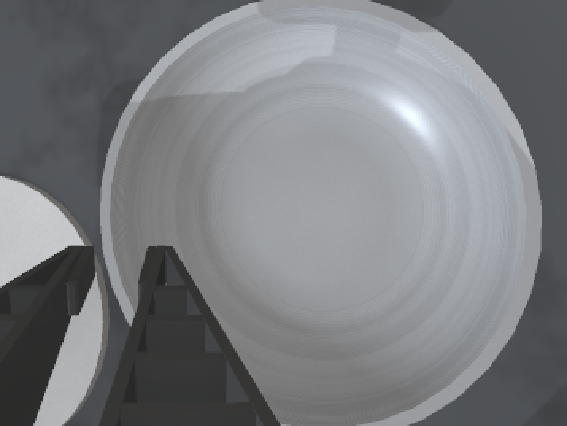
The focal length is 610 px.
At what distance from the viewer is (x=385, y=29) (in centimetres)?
14.7

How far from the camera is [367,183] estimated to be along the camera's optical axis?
0.17 meters

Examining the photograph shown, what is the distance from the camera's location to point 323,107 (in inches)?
6.82

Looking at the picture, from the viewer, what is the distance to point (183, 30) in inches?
7.32

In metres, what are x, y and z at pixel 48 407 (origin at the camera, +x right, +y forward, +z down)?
(-0.076, 0.199, 0.062)

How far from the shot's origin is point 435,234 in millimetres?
167

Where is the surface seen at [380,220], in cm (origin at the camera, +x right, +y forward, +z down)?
(2.6, 17.2, 0.2)

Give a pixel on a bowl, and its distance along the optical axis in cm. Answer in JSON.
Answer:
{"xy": [331, 207], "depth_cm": 17.5}

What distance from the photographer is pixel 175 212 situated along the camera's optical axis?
17.7 centimetres

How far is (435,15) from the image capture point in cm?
16.9

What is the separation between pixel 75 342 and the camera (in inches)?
7.70
